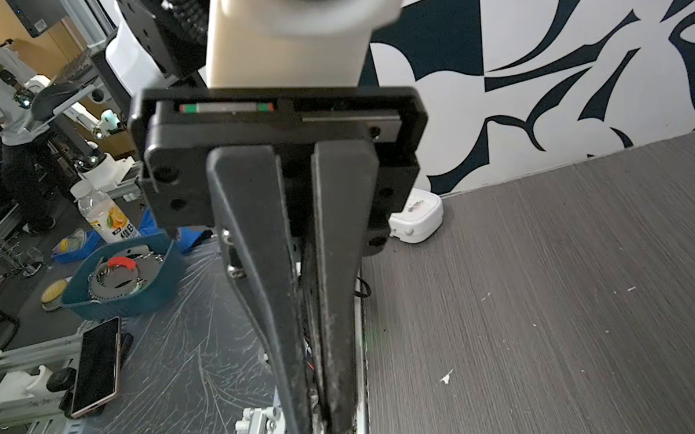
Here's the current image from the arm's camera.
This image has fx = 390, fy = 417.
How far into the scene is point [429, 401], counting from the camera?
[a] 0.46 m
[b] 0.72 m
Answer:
a
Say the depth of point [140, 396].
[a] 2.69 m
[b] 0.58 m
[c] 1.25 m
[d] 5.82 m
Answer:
b
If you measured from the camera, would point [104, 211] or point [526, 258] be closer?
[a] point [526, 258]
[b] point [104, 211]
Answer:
a
